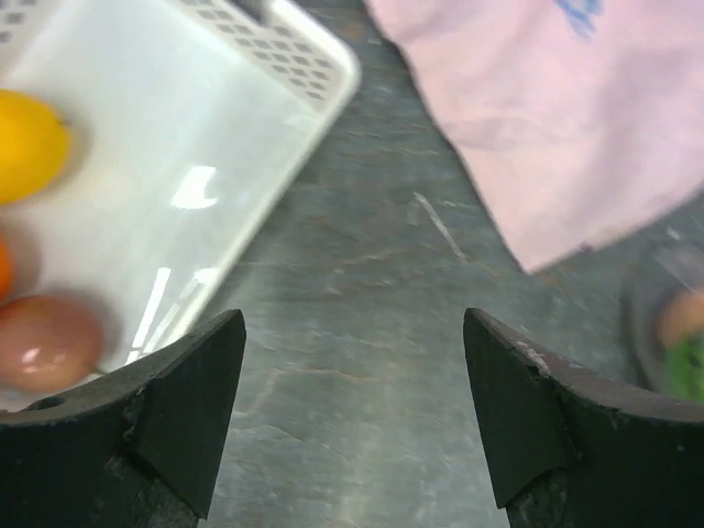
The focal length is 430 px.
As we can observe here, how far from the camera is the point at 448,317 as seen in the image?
345 mm

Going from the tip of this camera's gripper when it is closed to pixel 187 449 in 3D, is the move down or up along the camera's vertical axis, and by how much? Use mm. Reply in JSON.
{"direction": "down", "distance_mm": 24}

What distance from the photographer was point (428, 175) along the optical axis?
339 millimetres

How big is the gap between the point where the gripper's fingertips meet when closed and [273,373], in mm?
194

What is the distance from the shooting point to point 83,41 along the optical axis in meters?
0.291

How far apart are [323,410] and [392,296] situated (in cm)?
10.2

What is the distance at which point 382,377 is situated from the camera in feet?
1.104

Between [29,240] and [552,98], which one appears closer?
[29,240]

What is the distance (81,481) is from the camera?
0.062m

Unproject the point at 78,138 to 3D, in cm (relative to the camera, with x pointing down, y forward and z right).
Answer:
(-8.6, 29.2, -19.3)

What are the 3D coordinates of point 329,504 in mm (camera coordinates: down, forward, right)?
(188, 332, -23)

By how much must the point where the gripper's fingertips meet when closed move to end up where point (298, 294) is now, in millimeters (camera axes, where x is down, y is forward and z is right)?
(4, 174, -43)

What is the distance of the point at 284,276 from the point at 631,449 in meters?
0.280

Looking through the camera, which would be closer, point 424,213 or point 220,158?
point 220,158

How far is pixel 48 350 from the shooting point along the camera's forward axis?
24.5 centimetres

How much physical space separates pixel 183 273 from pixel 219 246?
0.032 meters

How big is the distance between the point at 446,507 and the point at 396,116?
318 millimetres

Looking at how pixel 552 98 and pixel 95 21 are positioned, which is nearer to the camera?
pixel 95 21

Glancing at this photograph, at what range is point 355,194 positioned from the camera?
329 millimetres

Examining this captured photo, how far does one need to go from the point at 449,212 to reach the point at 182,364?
0.278 metres

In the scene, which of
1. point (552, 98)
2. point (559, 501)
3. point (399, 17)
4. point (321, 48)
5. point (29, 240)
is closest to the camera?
point (559, 501)

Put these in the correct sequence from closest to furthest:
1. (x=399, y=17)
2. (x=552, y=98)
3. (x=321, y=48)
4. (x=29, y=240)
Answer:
(x=321, y=48) < (x=29, y=240) < (x=399, y=17) < (x=552, y=98)

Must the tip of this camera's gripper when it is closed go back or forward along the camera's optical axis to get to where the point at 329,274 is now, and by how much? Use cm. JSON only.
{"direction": "forward", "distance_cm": 17.8}

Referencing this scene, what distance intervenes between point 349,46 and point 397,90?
1.93 inches

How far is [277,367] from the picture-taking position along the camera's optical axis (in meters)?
0.322

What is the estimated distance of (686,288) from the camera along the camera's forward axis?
385 mm

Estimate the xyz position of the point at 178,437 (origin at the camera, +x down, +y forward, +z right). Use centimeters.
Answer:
(3.8, 9.3, -3.9)
